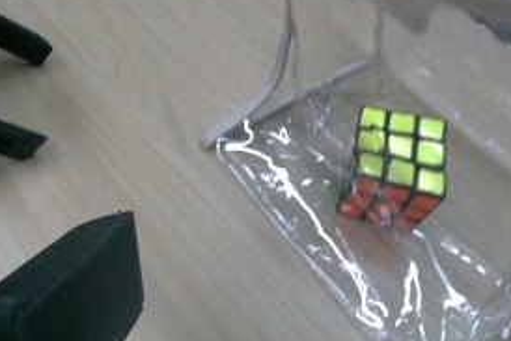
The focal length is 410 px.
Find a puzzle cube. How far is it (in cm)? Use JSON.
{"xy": [396, 183], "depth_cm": 23.9}
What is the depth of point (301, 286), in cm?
25.5
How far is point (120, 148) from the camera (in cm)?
29.2
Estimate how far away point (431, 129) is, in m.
0.257
